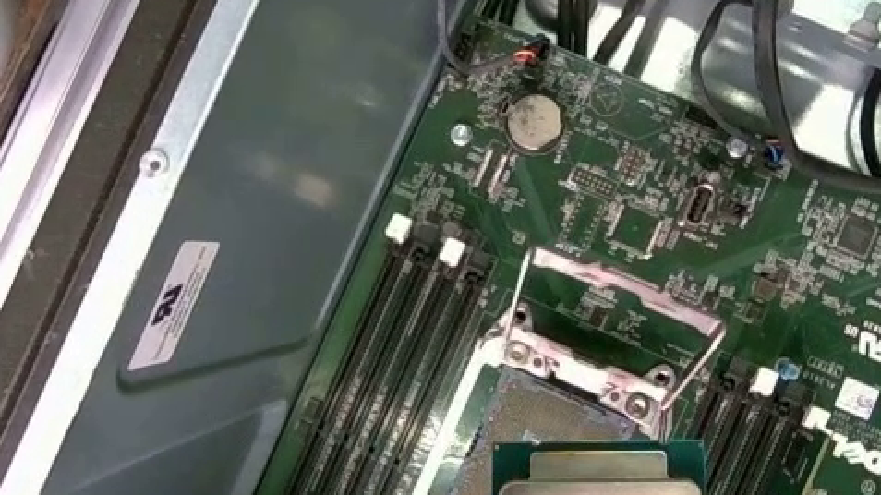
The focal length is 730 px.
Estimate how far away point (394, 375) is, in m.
0.266
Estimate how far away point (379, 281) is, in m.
0.265
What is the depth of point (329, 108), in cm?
19.6
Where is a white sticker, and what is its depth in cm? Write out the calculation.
Pixel: (174, 301)
Edge pixels: (148, 366), (200, 243)
Size in the image = √((200 - 148)² + (366 - 243)²) = 134 px
True size ≈ 3.0 cm
Distance from the camera = focal length × true size / size in the image = 730 × 3.0 / 134 = 16.3 cm
